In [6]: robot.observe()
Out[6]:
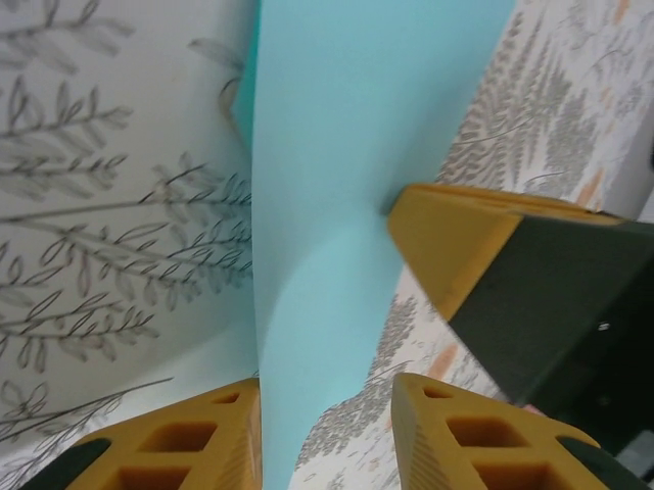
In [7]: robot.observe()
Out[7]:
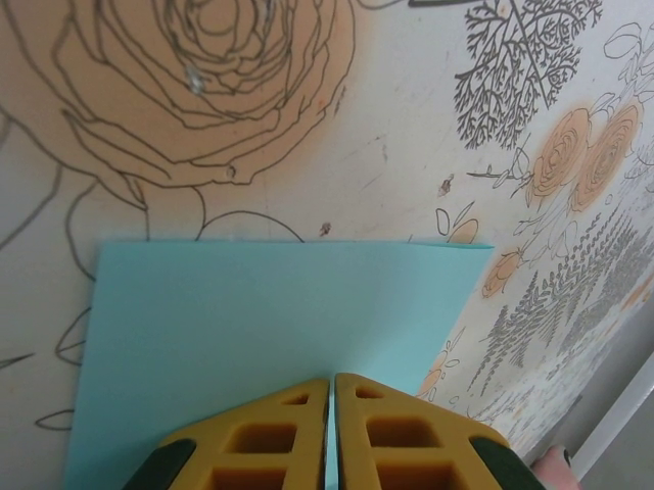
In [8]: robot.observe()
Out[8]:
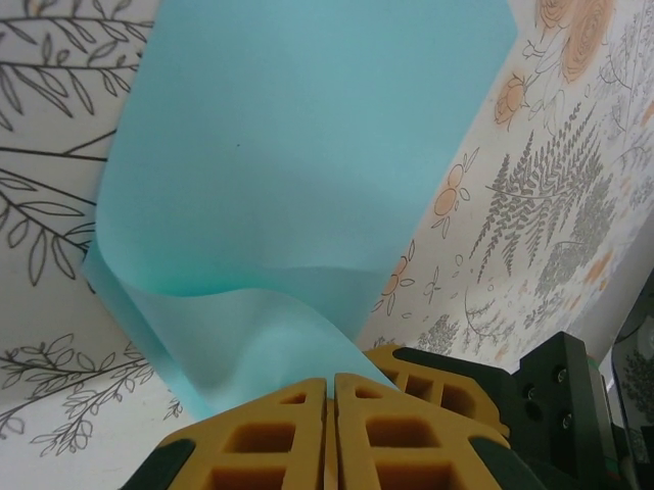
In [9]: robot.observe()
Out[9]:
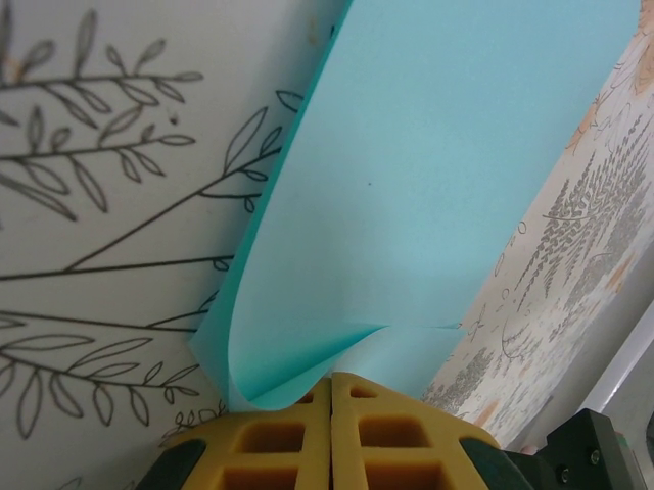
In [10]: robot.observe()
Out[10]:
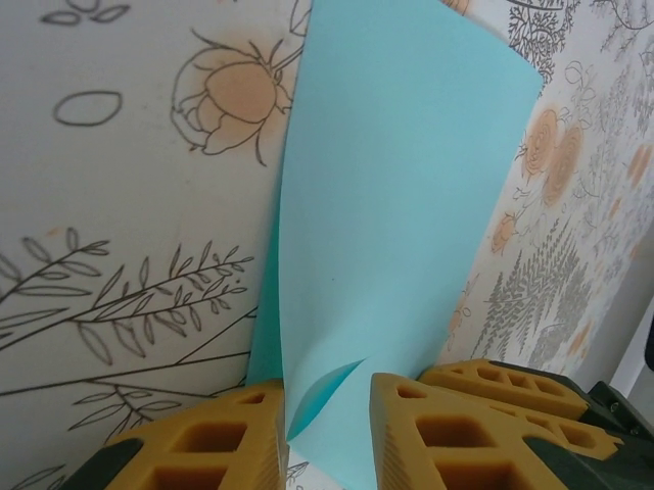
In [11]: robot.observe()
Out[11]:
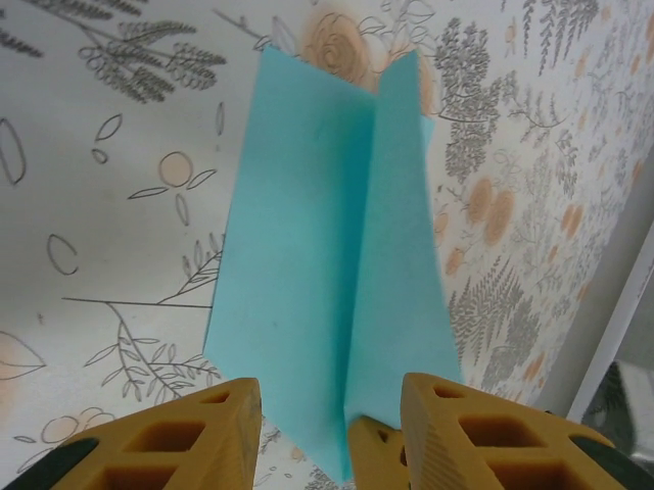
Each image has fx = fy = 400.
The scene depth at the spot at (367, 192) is 16.2 cm.
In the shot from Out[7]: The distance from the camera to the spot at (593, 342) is 37.9 cm.
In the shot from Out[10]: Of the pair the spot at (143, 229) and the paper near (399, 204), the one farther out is the paper near (399, 204).
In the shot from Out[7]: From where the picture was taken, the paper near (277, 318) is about 7.0 cm away.
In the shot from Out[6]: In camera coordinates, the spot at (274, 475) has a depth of 16.1 cm.
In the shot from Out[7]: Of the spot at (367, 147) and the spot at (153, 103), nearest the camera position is the spot at (153, 103).
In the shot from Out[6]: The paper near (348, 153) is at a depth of 11.4 cm.
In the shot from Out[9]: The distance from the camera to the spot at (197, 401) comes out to 6.7 cm.
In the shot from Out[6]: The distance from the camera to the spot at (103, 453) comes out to 6.1 cm.
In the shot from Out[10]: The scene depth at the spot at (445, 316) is 15.8 cm.
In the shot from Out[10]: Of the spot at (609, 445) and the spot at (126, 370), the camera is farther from the spot at (609, 445).
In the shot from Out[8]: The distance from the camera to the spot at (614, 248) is 44.2 cm.
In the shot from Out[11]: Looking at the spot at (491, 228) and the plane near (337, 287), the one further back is the spot at (491, 228).
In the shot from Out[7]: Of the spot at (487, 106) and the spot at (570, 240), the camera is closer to the spot at (487, 106).
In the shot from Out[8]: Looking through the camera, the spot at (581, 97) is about 19.2 cm away.
